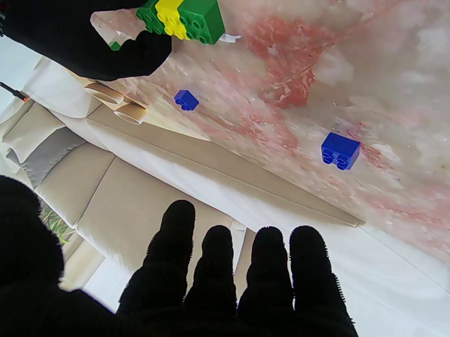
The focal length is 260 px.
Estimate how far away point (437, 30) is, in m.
0.131
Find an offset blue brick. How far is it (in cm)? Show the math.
Pixel: (184, 98)
Edge pixels: (178, 92), (194, 109)
Size in pixels = √((194 - 178)² + (109 - 92)²) = 23 px
Real size ≈ 3.7 cm
Distance from the camera = focal length × real size / size in pixels = 260 × 3.7 / 23 = 41.8 cm
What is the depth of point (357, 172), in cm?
30.8
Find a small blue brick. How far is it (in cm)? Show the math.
Pixel: (339, 146)
Edge pixels: (335, 163), (344, 137)
Size in pixels = √((344 - 335)² + (163 - 137)²) = 28 px
Real size ≈ 2.9 cm
Distance from the camera = focal length × real size / size in pixels = 260 × 2.9 / 28 = 26.9 cm
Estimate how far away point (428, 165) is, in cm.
22.1
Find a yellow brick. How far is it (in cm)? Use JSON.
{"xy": [168, 14], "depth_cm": 23.8}
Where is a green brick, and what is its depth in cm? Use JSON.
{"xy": [201, 20], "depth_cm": 21.4}
